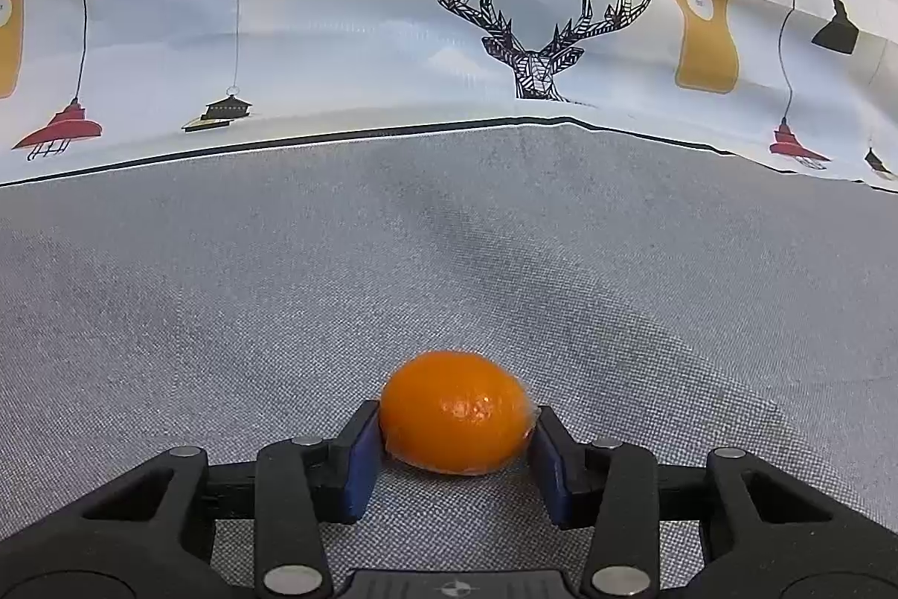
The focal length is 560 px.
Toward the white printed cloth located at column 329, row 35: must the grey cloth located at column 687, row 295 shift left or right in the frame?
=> Left
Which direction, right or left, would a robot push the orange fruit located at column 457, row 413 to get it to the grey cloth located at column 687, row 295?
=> Right
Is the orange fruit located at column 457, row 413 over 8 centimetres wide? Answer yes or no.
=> No
